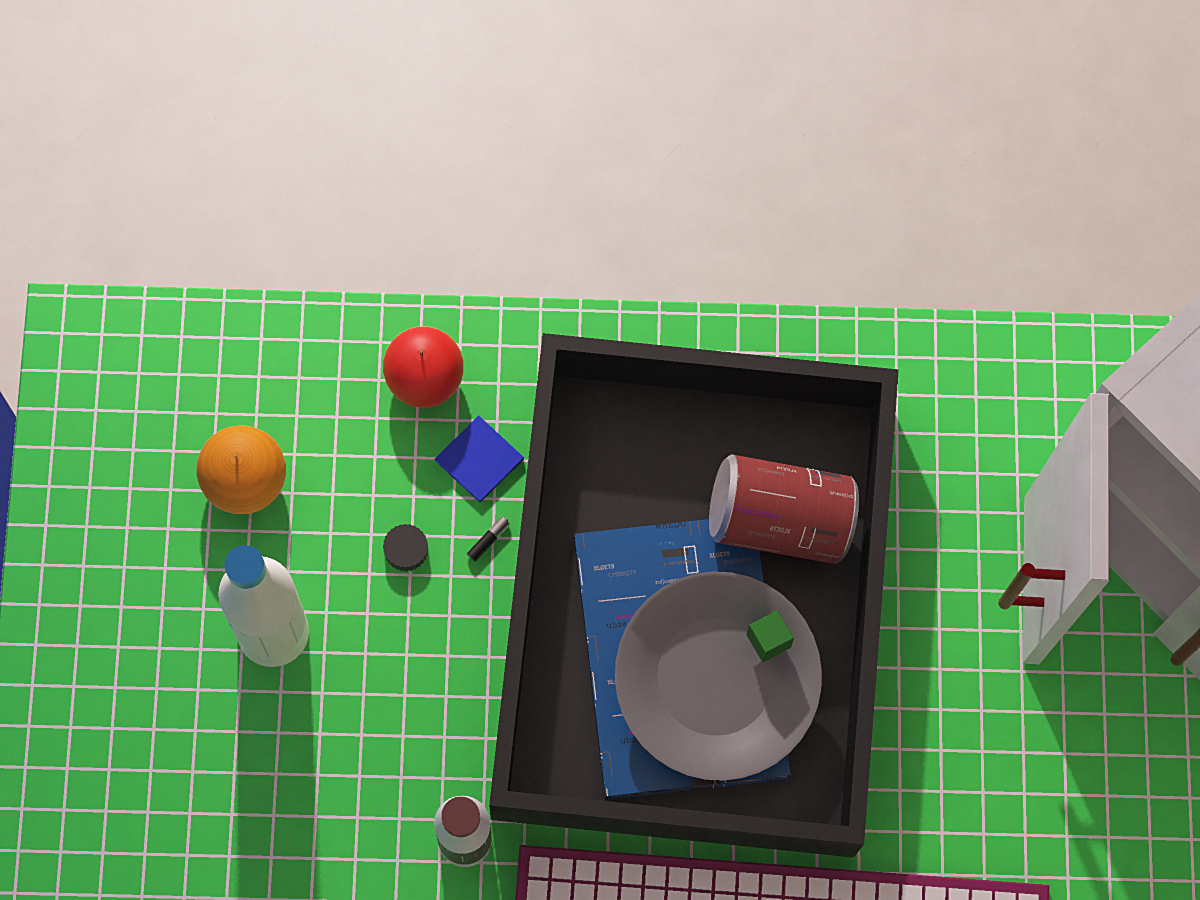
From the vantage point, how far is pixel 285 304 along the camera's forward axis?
2356 mm

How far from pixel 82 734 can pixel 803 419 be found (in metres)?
0.664

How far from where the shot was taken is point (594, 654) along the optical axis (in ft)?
7.374

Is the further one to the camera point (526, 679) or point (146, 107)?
point (146, 107)

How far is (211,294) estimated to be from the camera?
2.357m

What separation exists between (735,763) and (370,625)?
1.078 ft

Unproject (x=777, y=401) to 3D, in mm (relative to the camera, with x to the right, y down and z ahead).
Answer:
(153, -42, 2337)

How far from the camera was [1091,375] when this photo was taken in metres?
2.352

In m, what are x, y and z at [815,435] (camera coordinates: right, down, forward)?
(0.185, -0.012, 2.329)

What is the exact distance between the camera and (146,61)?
319.6 cm

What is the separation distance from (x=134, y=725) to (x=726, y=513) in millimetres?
521

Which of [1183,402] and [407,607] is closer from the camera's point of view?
[1183,402]

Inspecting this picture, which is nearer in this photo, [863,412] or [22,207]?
[863,412]

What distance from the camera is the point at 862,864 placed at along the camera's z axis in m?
2.227

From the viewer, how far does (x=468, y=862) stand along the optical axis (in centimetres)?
219.6

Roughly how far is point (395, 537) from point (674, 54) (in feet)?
3.632

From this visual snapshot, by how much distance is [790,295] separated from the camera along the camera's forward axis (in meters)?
3.129

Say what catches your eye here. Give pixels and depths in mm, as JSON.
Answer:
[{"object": "bottle", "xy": [463, 831], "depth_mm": 2099}, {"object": "cap", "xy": [405, 547], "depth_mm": 2281}]
